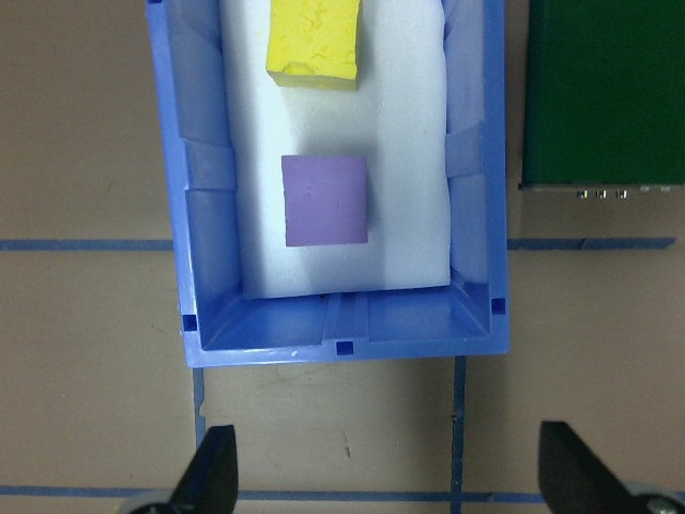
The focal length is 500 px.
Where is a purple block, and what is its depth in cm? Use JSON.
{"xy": [324, 186], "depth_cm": 33.7}
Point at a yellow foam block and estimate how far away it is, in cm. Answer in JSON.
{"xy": [313, 40], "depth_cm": 32.4}
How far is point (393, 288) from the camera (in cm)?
40.6
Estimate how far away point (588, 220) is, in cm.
42.7
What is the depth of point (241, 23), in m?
0.379
